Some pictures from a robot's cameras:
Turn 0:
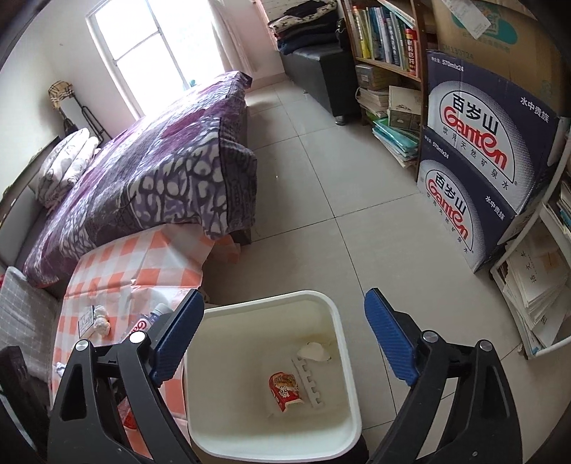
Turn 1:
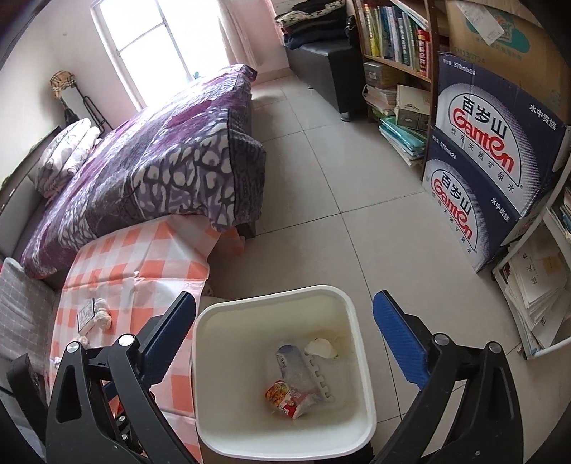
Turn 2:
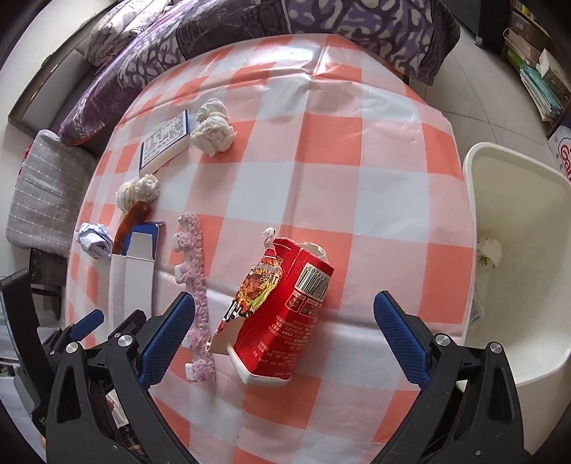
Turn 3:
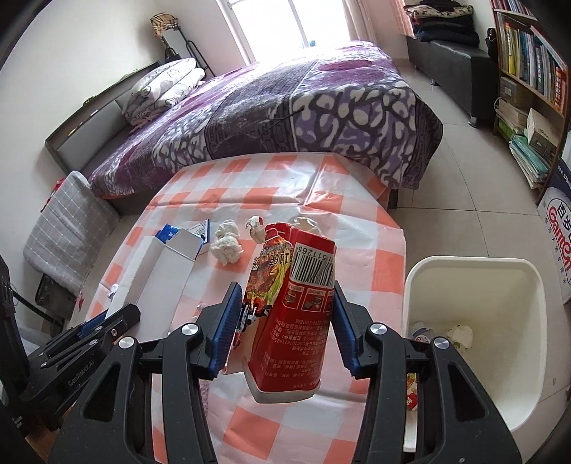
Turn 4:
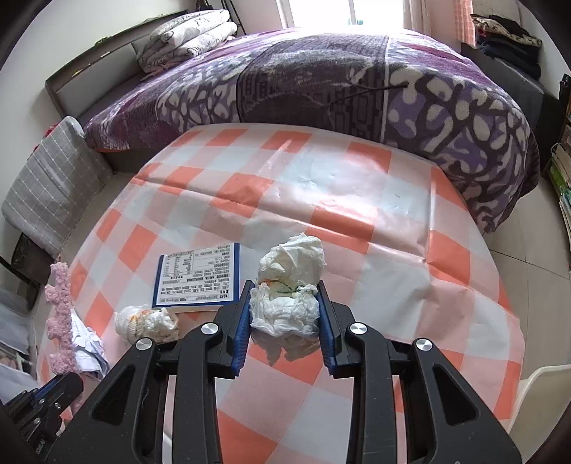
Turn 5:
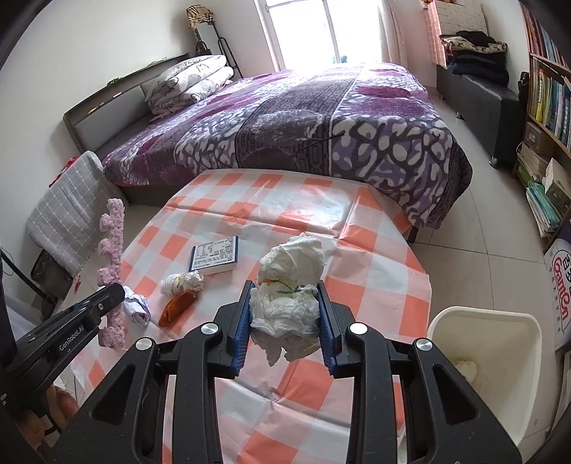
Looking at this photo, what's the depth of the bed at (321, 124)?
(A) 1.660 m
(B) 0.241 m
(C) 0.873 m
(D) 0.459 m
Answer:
(D) 0.459 m
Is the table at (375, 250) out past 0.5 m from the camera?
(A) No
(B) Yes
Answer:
(A) No
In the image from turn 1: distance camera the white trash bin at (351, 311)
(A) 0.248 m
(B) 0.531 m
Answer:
(A) 0.248 m
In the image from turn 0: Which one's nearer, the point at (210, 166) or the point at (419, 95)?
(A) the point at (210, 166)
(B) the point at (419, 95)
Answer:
(A) the point at (210, 166)
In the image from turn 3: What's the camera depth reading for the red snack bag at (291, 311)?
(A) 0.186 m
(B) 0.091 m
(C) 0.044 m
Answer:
(B) 0.091 m
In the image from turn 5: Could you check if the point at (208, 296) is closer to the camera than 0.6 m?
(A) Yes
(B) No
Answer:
(A) Yes
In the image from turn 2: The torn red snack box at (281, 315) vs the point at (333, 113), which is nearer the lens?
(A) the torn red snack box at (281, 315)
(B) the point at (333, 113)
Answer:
(A) the torn red snack box at (281, 315)
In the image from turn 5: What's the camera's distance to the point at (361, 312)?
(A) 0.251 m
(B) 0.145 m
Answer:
(A) 0.251 m
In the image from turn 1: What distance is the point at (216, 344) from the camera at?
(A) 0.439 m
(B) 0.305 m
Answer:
(B) 0.305 m
